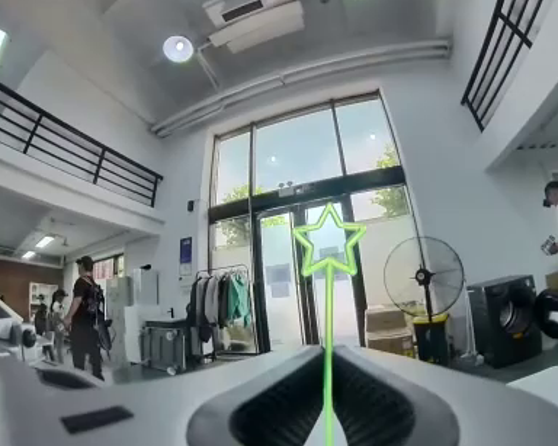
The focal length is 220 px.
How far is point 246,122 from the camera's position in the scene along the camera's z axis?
4.619m

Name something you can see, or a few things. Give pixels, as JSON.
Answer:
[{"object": "star", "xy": [327, 241]}, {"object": "stick", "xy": [327, 420]}]

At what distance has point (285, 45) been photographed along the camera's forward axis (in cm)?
407.1

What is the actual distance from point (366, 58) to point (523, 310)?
4.532m

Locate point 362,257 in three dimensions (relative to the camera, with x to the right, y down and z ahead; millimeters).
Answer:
(1226, 517, 3030)

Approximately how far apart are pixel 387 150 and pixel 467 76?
199.2 cm

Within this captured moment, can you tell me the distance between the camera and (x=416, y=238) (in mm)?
1909

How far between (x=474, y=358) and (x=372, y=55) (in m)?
4.896

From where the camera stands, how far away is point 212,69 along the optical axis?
4302mm

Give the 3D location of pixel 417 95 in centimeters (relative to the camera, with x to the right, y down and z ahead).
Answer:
(232.8, -233.4, 305.9)

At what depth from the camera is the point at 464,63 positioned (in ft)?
7.820

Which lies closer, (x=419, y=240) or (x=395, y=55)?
(x=419, y=240)

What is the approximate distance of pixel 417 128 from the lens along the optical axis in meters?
2.907

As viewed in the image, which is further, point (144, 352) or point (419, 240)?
point (144, 352)

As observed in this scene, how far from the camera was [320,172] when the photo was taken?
365.7 cm

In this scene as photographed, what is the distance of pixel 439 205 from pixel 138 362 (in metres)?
5.324

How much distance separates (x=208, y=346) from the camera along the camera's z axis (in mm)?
3448

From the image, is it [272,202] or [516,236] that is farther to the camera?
[272,202]
